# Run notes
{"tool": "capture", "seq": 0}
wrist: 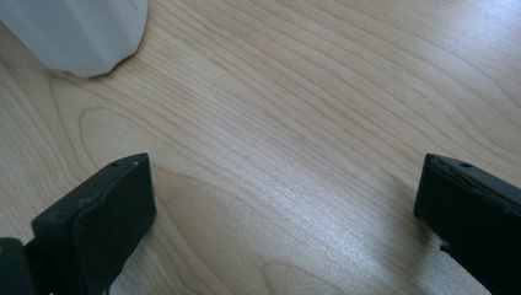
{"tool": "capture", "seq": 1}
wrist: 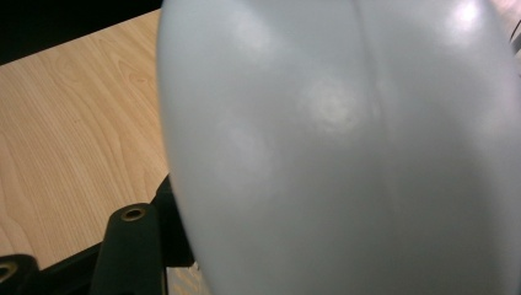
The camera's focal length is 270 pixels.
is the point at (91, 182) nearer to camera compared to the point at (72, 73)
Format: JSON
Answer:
{"value": true}
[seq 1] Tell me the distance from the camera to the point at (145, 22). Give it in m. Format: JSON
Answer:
{"value_m": 0.443}
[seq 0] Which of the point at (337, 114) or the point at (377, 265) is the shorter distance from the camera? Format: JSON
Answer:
{"value": "point at (377, 265)"}
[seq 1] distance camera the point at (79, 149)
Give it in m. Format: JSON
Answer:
{"value_m": 0.282}
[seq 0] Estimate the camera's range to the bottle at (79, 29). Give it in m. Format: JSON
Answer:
{"value_m": 0.102}
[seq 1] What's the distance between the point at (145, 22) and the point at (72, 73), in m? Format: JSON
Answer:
{"value_m": 0.151}
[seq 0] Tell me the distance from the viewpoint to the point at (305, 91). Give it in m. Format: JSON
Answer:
{"value_m": 0.118}
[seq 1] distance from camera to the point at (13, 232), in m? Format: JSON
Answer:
{"value_m": 0.228}
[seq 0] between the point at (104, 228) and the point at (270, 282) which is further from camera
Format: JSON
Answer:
{"value": "point at (270, 282)"}
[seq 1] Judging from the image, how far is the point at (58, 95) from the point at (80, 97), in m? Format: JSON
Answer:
{"value_m": 0.030}
